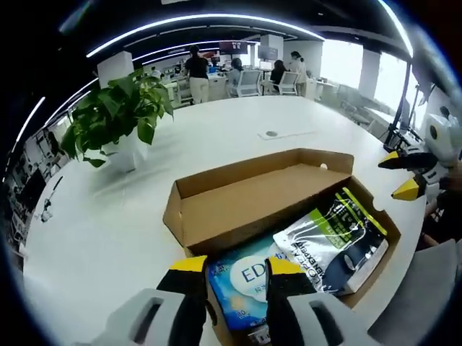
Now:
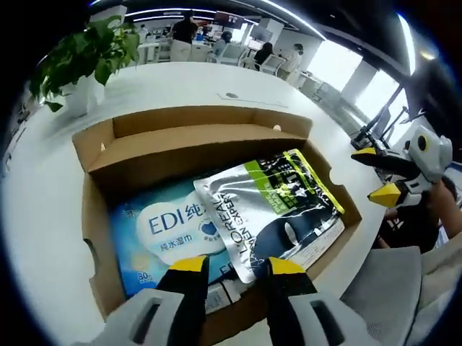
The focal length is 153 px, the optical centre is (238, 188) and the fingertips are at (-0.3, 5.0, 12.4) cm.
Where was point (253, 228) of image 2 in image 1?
[322, 264]
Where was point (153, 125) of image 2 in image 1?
[213, 184]
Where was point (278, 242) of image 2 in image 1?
[340, 270]
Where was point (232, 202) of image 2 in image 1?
[305, 248]
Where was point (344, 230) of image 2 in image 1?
[388, 247]
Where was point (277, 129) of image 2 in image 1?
[324, 167]
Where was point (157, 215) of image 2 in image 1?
[247, 266]
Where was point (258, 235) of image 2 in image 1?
[327, 268]
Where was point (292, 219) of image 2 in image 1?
[348, 250]
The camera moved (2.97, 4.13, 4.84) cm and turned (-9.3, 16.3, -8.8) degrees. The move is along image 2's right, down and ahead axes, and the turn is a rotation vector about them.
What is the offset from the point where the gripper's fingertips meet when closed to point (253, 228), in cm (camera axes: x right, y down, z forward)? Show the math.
Same point in image 1: (322, 264)
Lens distortion: too large to triangulate
Depth by eye ≈ 14.1 cm
Right of the camera = (x - centre x) × depth / focal length = (253 - 238) × 14.1 / 153 = 1.4 cm
Down from the camera = (y - centre y) × depth / focal length = (228 - 188) × 14.1 / 153 = 3.7 cm
From the fingertips = (right, down, depth) - fingertips = (1.4, 3.7, 14.1) - (-0.3, 5.0, 12.4) = (1.7, -1.3, 1.7) cm
Between the fingers? no
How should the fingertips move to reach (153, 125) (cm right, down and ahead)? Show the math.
Same point in image 1: (213, 184)
Lens distortion: too large to triangulate
Depth by eye ≈ 22.1 cm
Right of the camera ≈ -14.9 cm
Down from the camera ≈ -11.0 cm
From the fingertips = (right, down, depth) - fingertips = (-14.9, -11.0, 22.1) - (-0.3, 5.0, 12.4) = (-14.6, -16.0, 9.7) cm
Between the fingers? no
